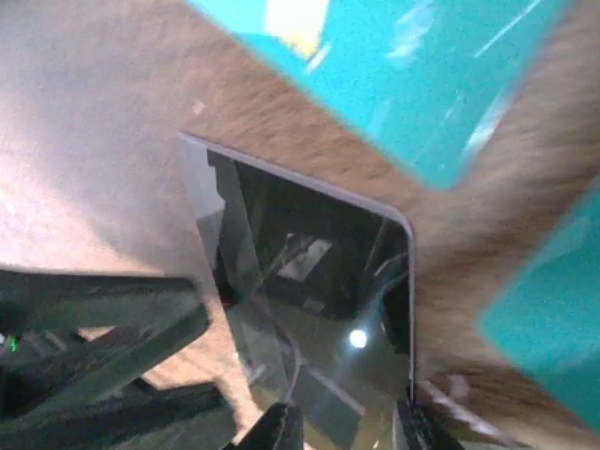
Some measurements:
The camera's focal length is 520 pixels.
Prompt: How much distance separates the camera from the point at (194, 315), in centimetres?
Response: 12 centimetres.

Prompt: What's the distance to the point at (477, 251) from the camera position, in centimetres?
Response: 6 centimetres.

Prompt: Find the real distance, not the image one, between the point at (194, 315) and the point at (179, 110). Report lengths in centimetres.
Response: 5 centimetres.

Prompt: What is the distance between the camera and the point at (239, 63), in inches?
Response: 3 inches.

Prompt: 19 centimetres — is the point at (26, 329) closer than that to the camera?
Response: Yes.

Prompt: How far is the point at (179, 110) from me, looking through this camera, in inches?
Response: 4 inches.

